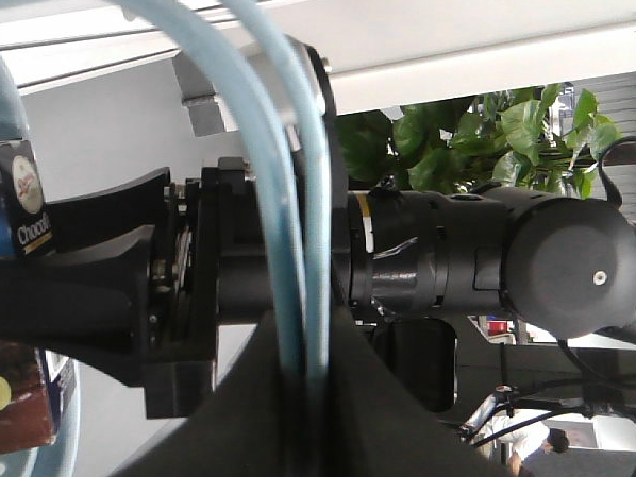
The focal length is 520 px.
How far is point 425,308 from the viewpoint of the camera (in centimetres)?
24.1

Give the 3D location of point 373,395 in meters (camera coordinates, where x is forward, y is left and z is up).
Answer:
(0.087, -0.009, -0.026)

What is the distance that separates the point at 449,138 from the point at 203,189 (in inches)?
62.27

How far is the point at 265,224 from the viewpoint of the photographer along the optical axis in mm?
90

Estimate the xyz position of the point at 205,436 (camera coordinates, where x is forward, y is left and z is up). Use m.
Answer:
(0.070, 0.015, -0.026)

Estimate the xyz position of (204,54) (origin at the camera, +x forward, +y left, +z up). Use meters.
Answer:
(0.084, 0.019, 0.030)

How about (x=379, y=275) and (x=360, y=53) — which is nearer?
(x=379, y=275)

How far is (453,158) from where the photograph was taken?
170.0 centimetres

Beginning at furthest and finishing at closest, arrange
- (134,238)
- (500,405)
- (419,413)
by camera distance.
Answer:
1. (500,405)
2. (134,238)
3. (419,413)

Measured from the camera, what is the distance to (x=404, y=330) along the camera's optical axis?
0.38 meters

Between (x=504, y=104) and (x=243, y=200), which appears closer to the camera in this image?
(x=243, y=200)

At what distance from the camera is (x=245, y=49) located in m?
0.16

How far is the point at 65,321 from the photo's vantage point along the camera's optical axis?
0.581 ft

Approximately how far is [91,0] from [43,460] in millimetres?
305

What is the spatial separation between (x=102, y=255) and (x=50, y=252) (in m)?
0.06

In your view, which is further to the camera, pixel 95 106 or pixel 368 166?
pixel 368 166

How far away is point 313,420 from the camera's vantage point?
91 mm

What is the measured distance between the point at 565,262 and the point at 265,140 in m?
0.19

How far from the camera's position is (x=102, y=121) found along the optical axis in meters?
1.28

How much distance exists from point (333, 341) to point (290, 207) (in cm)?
3.3

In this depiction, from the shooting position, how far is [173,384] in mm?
165

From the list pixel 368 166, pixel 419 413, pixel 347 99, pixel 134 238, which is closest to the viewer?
pixel 419 413

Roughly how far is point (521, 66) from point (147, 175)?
1.29 m
